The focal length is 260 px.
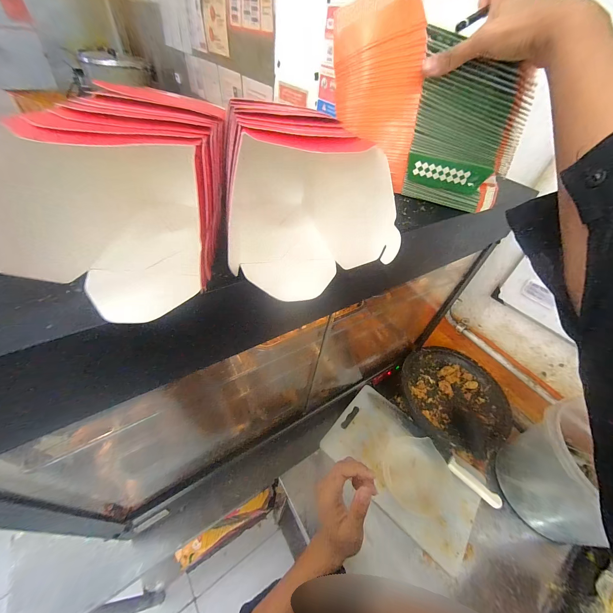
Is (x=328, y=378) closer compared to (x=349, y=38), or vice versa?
(x=349, y=38)

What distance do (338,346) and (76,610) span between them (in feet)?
2.408

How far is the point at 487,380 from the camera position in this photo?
0.770m

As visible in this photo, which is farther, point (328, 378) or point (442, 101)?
point (328, 378)

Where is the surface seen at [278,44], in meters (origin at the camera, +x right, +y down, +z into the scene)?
(-0.112, -1.033, 1.030)

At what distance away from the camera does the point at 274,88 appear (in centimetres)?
111.9

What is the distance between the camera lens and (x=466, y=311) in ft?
2.519

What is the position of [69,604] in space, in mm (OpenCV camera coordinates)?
(-447, 562, 493)

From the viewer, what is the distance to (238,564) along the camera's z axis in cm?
109.0

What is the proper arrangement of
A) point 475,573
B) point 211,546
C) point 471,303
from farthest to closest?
point 211,546, point 471,303, point 475,573

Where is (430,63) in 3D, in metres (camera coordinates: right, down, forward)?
(0.134, -0.263, 0.282)

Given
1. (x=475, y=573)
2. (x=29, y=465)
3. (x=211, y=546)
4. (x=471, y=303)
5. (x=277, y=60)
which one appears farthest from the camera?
(x=277, y=60)

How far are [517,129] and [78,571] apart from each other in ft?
3.451

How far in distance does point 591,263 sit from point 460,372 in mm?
693

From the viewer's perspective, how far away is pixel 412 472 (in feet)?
2.033

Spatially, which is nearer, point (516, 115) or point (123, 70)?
point (516, 115)

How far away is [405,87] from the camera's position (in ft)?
1.056

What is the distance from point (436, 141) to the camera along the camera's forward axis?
342mm

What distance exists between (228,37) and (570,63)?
1.610 metres

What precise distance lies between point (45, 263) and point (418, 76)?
0.417m

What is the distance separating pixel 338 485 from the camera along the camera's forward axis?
1.072 ft

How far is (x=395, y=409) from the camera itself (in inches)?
28.04

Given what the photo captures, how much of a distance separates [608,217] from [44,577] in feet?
3.247
